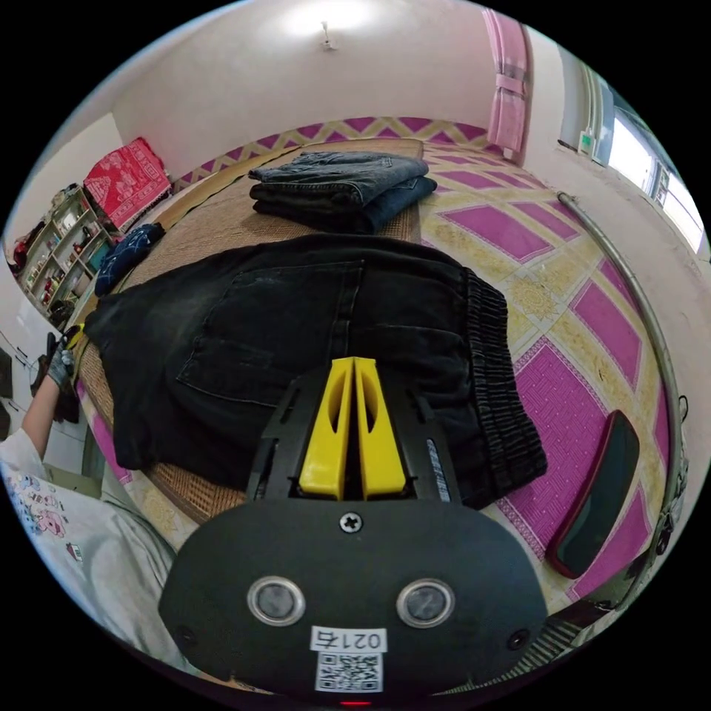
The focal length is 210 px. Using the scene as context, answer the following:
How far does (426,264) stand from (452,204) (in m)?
0.32

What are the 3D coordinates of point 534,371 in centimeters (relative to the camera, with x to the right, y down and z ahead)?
(19.1, 1.1, 17.9)

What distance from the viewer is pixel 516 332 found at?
204 millimetres

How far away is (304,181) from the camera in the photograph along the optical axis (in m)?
0.30

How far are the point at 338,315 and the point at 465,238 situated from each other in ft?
0.91

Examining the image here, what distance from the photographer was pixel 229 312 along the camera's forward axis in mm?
230

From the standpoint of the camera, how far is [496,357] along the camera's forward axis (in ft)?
0.57

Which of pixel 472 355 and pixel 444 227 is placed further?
pixel 444 227

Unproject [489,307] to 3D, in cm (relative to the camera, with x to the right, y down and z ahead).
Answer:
(13.8, -5.6, 19.0)

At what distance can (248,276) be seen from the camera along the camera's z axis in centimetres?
25.7

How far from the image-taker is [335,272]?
23.1 cm

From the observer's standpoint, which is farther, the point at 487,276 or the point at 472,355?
the point at 487,276

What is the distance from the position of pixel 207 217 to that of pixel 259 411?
2.512 feet

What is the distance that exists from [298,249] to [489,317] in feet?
0.84

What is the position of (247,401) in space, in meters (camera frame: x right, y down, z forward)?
(-0.101, 0.037, 0.176)

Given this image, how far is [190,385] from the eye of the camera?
0.19 metres

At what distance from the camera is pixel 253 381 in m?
0.18

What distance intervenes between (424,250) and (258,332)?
0.21m

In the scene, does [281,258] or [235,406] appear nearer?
[235,406]

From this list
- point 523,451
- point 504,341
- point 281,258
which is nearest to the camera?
point 523,451

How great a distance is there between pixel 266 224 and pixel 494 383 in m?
0.51

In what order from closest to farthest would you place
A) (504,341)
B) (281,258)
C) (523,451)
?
(523,451) < (504,341) < (281,258)

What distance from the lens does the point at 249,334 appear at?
0.690 feet
